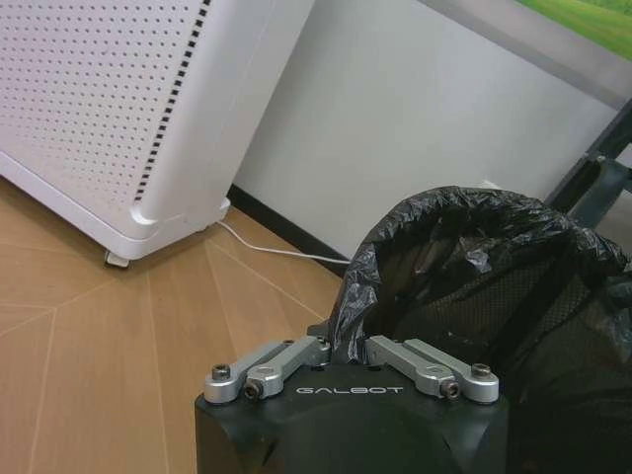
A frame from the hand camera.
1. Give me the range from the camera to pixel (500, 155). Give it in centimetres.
91.4 cm
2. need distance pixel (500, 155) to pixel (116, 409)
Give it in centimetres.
91.2 cm
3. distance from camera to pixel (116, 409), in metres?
0.507 m
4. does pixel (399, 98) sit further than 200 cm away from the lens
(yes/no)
No
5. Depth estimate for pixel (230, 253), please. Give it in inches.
37.3 in
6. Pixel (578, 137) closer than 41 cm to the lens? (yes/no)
No
